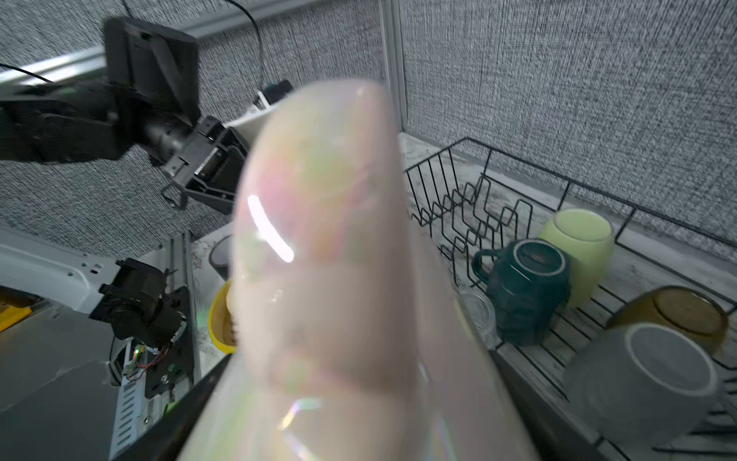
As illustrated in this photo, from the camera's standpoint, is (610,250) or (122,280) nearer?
(610,250)

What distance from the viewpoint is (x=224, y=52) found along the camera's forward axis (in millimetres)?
588

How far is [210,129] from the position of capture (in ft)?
0.78

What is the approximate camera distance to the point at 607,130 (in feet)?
1.47

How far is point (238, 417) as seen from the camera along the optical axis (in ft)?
0.20

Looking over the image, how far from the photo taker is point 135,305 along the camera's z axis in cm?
39.0

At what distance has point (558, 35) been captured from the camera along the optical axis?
0.45m

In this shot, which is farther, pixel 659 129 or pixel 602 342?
pixel 659 129

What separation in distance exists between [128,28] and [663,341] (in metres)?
0.50

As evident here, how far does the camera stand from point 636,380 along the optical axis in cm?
20.5

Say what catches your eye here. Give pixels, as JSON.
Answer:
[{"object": "clear glass", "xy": [476, 311]}]

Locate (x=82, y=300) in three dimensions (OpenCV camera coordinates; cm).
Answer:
(-38.0, 10.3, 35.6)

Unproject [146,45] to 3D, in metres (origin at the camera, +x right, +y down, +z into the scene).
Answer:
(-0.177, -0.138, 0.216)

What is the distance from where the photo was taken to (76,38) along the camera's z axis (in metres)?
0.47

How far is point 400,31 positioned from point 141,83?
0.72 metres

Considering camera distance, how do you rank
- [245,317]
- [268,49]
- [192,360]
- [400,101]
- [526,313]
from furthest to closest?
[400,101] > [268,49] > [192,360] > [526,313] > [245,317]

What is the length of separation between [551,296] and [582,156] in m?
0.38

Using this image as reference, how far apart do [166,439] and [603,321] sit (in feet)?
1.57
